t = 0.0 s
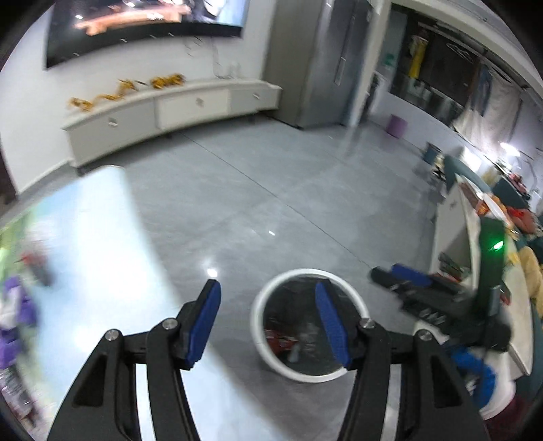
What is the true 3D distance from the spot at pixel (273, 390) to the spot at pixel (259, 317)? 31.1 centimeters
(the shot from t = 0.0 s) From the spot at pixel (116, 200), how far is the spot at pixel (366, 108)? 356.7 centimeters
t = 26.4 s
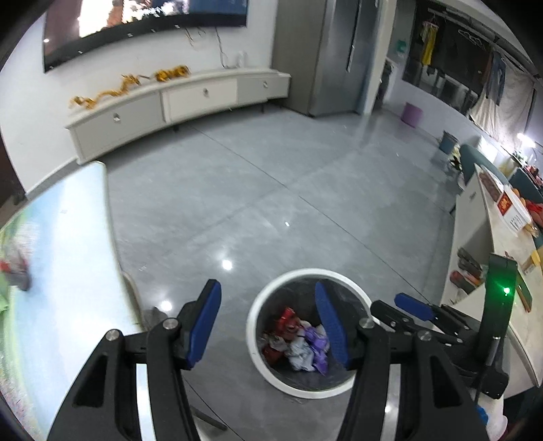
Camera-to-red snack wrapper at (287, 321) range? 44.2 centimeters
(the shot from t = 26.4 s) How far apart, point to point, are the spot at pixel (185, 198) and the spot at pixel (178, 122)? 72.9 centimeters
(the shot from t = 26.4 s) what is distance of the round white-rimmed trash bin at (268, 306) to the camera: 38.0 centimeters
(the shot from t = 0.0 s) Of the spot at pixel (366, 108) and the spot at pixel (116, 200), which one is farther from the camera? the spot at pixel (366, 108)
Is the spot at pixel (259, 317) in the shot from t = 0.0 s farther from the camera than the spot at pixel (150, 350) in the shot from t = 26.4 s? yes
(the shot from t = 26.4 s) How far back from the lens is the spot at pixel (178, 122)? 120.1 centimeters
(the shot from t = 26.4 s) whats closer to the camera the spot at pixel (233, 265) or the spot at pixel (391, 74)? the spot at pixel (233, 265)
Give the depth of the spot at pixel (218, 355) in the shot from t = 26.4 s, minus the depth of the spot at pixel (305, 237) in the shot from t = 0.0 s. -39.8 centimeters
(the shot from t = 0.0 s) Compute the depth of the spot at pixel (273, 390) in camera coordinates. 45.9 centimeters
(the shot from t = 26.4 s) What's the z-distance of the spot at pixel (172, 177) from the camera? 96.5 centimeters
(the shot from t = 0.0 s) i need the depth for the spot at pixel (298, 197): 106.7 centimeters
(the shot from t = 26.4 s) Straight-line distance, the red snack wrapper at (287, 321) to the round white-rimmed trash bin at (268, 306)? 9.8 centimeters
